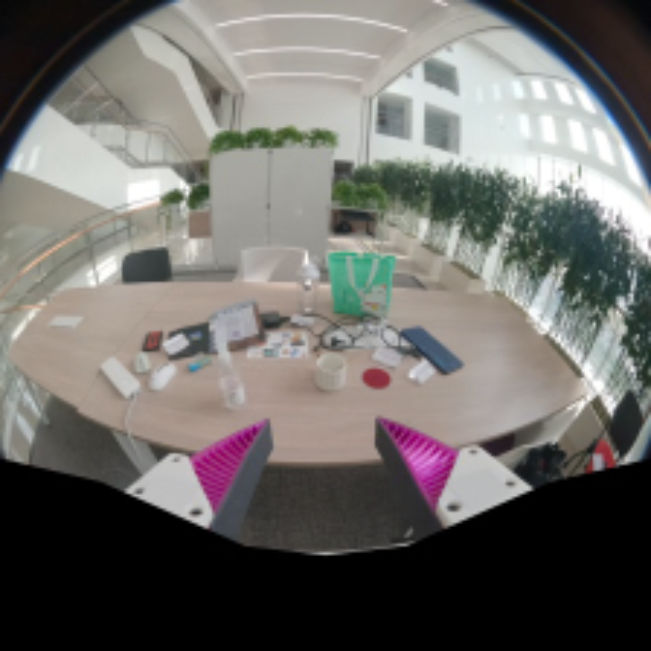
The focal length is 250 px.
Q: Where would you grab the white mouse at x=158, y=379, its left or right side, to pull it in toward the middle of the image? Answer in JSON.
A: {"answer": "right"}
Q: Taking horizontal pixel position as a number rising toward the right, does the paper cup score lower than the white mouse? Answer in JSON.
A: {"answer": "no"}
